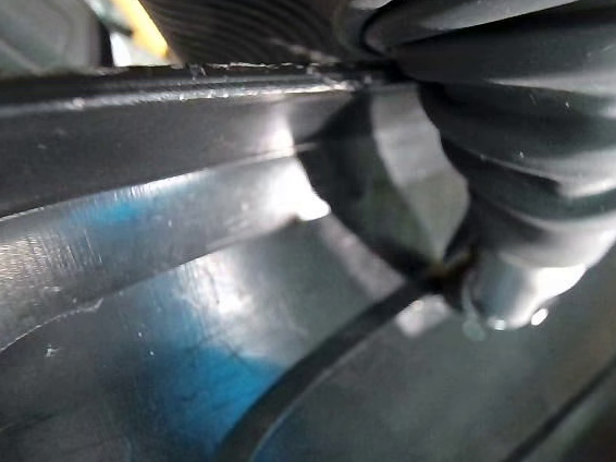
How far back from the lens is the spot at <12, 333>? 8 cm.
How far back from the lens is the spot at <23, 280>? 9 cm.
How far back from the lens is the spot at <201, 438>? 10 cm.
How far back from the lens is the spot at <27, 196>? 8 cm.
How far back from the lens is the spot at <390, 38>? 7 cm.
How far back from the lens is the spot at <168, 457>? 9 cm.
